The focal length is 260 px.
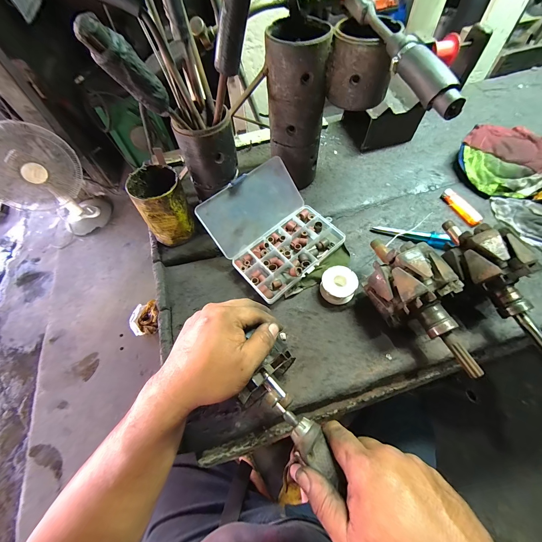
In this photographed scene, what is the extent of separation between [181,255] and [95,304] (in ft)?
3.902

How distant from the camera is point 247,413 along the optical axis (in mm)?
328

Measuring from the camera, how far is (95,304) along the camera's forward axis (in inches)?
52.56

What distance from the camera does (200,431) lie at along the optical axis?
0.317m

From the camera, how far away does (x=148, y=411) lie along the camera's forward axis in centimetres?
24.6

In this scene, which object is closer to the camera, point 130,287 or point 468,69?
point 468,69

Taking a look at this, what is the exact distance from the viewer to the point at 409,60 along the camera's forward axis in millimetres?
260

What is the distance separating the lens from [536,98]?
629 millimetres

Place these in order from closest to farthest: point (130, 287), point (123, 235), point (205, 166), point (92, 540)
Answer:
point (92, 540), point (205, 166), point (130, 287), point (123, 235)

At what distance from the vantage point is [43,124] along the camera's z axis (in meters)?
1.423

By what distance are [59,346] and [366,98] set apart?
1.556 metres

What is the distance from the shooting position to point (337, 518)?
0.666ft

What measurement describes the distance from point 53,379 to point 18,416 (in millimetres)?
367

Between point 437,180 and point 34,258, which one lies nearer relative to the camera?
point 437,180

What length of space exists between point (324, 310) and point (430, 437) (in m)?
0.438

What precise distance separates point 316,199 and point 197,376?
15.10 inches

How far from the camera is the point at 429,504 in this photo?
0.622ft

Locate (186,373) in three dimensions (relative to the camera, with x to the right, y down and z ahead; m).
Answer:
(-0.083, 0.099, 0.248)

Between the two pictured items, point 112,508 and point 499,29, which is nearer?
point 112,508

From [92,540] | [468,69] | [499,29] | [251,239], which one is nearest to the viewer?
[92,540]

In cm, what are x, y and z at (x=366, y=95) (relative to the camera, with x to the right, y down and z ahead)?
(13.4, -24.7, 35.9)

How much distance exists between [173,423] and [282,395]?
117mm

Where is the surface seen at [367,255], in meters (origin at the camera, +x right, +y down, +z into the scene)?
(0.167, -0.027, 0.444)
